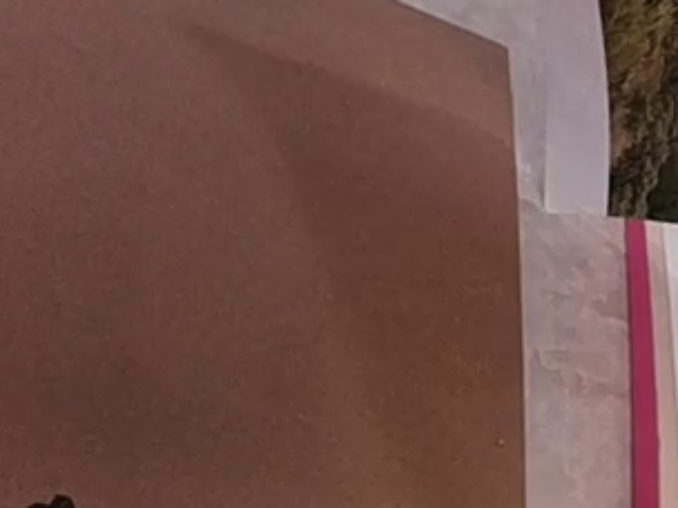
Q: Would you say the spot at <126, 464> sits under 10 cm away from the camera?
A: No
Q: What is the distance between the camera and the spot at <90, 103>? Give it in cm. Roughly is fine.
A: Approx. 36 cm
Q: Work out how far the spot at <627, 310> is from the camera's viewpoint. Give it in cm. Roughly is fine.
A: Approx. 42 cm
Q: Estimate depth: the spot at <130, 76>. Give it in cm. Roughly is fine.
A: Approx. 37 cm
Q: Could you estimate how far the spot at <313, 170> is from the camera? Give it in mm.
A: Approx. 386 mm
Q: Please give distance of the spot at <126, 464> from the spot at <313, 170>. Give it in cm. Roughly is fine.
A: Approx. 18 cm
